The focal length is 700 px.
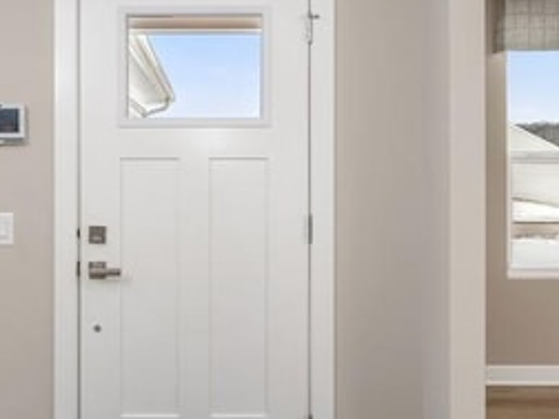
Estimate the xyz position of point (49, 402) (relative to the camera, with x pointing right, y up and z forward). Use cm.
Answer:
(-93, -77, 278)

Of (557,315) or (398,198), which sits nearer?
(398,198)

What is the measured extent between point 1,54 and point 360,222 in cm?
160

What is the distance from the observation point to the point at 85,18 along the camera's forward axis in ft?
8.86

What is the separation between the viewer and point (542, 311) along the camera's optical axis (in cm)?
452

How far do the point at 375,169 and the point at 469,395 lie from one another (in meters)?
0.90

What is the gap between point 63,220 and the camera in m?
2.72

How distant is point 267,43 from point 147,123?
579 millimetres

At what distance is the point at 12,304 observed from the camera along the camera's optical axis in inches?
108

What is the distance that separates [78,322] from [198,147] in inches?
33.6

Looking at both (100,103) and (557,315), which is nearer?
(100,103)

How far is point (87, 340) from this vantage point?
9.14ft

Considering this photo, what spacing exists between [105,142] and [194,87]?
16.6 inches

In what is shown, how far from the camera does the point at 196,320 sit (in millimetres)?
2840

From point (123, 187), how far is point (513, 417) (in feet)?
8.21

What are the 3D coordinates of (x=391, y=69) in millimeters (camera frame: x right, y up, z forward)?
(440, 568, 2834)

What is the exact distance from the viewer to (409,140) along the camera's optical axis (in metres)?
2.86

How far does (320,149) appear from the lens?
282 cm

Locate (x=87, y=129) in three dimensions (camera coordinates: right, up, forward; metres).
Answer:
(-0.78, 0.32, 2.73)

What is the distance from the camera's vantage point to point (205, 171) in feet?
9.17
